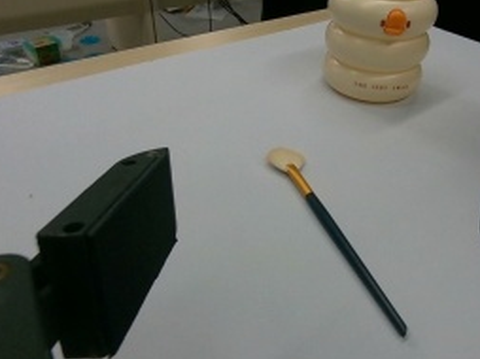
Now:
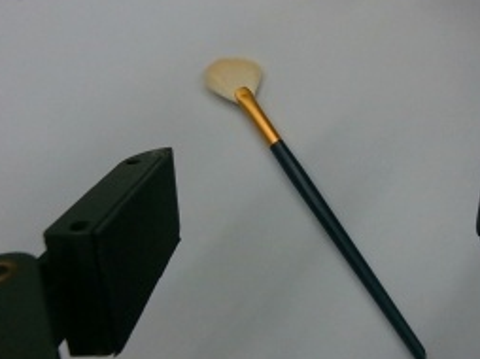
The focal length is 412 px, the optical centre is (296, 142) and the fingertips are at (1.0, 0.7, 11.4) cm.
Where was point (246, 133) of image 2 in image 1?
[289, 190]
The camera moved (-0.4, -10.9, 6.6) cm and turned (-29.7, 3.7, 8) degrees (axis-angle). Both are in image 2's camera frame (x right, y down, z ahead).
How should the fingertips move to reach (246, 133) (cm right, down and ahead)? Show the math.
Same point in image 1: (289, 190)
Lens distortion: small
Without the rotation = (289, 190) rotated by (29.7, -3.7, -8) degrees = (251, -30)
Disparity in y = -30 - 133 = -163 px
Pixels from centre = -30 - 142 = -172 px
Depth = (focal length · move down - pixels from centre · move ahead) / disparity = (412 · (-10.9) - (-172) · 6.6) / (-163) = (-4490.8 - (-1135.2)) / (-163) = -3355.6 / (-163) = 20.6 cm
Right of the camera = (x - centre x) · depth / focal length = (246 - 296) · 20.6 / 412 = -2.5 cm
Down from the camera = (y - centre y) · depth / focal length = (133 - 142) · 20.6 / 412 = -0.5 cm
Offset = (right, down, depth) - fingertips = (-2.5, -0.5, 20.6) - (1.0, 0.7, 11.4) = (-3.5, -1.2, 9.2) cm
Is that point where the fingertips would close? no
